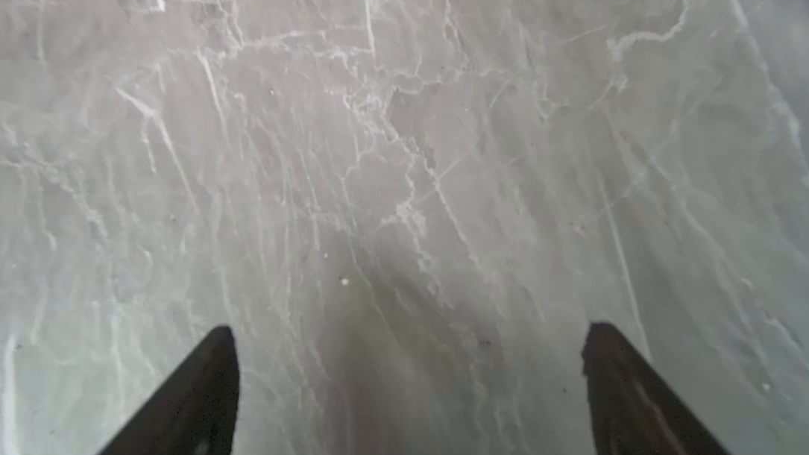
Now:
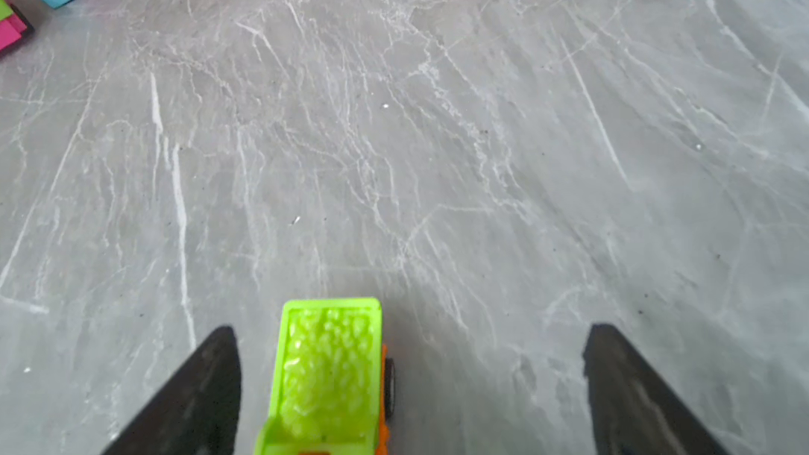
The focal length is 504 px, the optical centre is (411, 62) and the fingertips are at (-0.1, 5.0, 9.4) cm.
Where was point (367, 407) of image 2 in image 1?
out of view
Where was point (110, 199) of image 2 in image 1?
out of view
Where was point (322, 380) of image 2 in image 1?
out of view
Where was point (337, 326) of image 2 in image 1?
out of view
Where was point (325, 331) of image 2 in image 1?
out of view
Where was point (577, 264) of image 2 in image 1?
out of view
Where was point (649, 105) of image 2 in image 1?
[708, 308]
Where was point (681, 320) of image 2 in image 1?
out of view
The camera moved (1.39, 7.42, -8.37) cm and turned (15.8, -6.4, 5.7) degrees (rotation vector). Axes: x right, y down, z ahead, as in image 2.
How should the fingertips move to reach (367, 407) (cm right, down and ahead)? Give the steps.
In image 1: out of view, so can't triangulate
Depth ≈ 11.1 cm
Right of the camera ≈ -1.0 cm
Down from the camera ≈ 7.1 cm
From the fingertips = (right, down, depth) − fingertips = (-1.0, 7.1, 11.1) − (-0.1, 5.0, 9.4) = (-0.9, 2.1, 1.7) cm
Between the fingers? no
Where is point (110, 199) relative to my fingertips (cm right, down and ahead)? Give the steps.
In image 1: out of view, so can't triangulate
Depth ≈ 18.0 cm
Right of the camera ≈ -10.8 cm
Down from the camera ≈ 4.6 cm
From the fingertips = (right, down, depth) − fingertips = (-10.8, 4.6, 18.0) − (-0.1, 5.0, 9.4) = (-10.7, -0.4, 8.6) cm
Between the fingers? no
